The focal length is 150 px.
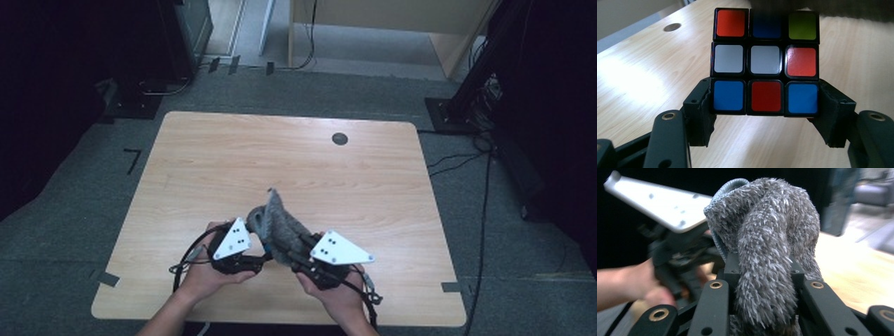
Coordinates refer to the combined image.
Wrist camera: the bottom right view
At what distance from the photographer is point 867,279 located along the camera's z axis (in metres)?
0.33

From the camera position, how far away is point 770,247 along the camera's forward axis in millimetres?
73

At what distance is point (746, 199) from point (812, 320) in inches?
2.78

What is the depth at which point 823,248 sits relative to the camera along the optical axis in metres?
0.46

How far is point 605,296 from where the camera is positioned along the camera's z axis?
20.1 cm

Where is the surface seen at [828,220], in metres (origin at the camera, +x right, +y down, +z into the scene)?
(0.860, -0.320, 1.561)

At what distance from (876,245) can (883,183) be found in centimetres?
136.5

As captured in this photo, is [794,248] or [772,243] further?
[794,248]

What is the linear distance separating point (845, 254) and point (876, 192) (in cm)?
279.1

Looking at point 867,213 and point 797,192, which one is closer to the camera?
point 797,192

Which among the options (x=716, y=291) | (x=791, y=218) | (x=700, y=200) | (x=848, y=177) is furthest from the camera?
(x=848, y=177)

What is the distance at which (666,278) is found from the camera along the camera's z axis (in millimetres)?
141

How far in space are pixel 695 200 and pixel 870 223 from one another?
2.89 metres

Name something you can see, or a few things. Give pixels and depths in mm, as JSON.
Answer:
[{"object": "shaggy grey cloth", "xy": [768, 238], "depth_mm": 75}]

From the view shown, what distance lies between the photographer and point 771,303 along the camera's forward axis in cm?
6.4

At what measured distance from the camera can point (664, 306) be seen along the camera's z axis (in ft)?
0.20

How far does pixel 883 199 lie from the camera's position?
2359 millimetres

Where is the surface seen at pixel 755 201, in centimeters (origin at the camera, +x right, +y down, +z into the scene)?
(0.6, -3.0, 9.0)
